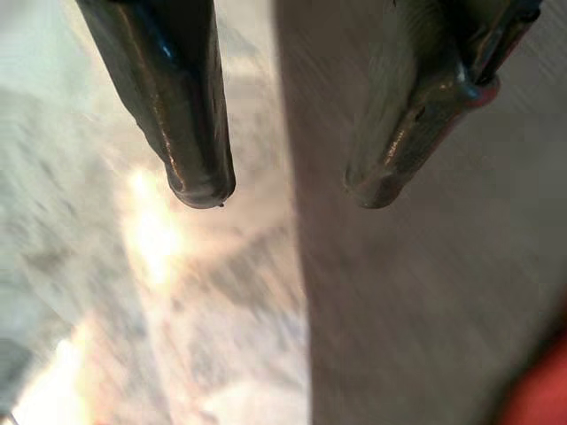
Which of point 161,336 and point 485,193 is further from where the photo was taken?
point 161,336

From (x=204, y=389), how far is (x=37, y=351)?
0.539 metres

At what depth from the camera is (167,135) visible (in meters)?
0.063

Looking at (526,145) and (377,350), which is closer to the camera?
(526,145)

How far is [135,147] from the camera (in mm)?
793

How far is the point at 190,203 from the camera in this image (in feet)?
0.294

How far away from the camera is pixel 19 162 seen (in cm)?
83.2

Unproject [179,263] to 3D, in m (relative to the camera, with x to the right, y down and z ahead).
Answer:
(-0.278, 0.141, 0.919)

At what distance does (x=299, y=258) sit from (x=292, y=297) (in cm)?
73.6

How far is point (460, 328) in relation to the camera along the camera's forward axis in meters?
0.233

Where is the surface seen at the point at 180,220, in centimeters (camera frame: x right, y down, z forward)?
(-25.9, 2.5, 86.2)

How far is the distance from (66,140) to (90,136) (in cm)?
6.2

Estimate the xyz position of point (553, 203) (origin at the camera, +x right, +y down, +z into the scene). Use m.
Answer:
(0.151, -0.004, 0.195)

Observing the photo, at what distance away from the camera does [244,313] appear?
990 mm

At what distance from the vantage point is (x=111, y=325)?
1033mm

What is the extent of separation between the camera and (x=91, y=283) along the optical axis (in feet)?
3.158

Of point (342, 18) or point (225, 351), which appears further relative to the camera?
point (225, 351)

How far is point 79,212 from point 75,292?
0.855 feet

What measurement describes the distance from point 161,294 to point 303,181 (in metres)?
0.875

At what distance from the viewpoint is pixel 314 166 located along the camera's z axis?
0.655 ft

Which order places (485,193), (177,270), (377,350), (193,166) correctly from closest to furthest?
1. (193,166)
2. (485,193)
3. (377,350)
4. (177,270)

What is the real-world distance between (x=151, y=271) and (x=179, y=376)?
428 millimetres

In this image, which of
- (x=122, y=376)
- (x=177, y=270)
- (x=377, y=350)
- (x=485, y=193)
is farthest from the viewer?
(x=122, y=376)
